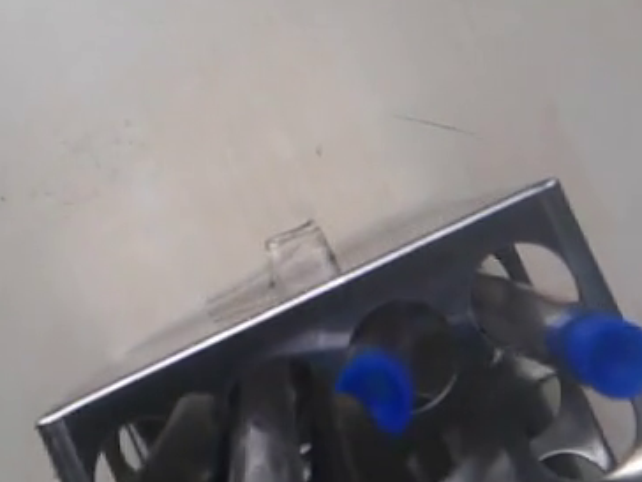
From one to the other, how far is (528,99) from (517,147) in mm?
14

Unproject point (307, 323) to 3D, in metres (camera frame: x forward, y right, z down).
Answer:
(0.163, -0.003, 0.016)

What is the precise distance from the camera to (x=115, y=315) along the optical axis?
0.799ft

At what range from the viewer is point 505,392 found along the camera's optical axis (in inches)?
6.57

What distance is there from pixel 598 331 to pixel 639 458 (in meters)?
0.05

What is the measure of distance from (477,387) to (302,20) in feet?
0.43

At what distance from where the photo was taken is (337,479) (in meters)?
0.09

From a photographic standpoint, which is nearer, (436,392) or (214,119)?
(436,392)

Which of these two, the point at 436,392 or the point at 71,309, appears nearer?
the point at 436,392

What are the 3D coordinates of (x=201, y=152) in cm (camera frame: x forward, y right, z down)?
(24.8, -3.4, -2.5)

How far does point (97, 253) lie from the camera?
9.60 inches

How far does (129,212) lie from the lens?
0.805 feet

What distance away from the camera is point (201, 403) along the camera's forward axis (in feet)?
0.37

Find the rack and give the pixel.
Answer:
(297, 302)

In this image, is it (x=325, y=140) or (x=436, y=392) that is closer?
(x=436, y=392)

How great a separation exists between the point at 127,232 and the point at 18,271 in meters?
0.03

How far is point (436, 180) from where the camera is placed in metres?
0.26

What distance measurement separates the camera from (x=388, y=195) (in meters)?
0.25
